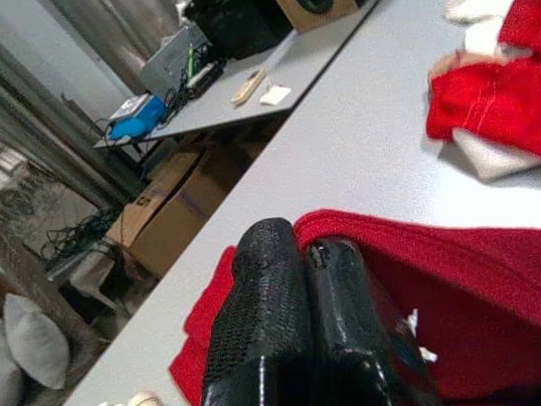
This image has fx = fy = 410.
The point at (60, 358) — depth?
The point at (60, 358) has a depth from the camera of 117.3 centimetres.
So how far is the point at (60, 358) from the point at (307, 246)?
The 3D distance between the point at (60, 358) and the point at (307, 246) comes to 133.6 centimetres.
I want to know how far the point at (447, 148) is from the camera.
The camera is separated from the point at (447, 148) by 44.2 centimetres.
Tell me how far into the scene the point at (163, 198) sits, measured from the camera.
The distance between the camera and the point at (163, 198) comes out to 141.1 centimetres.
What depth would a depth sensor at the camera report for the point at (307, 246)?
The distance from the camera to the point at (307, 246) is 8.3 centimetres.
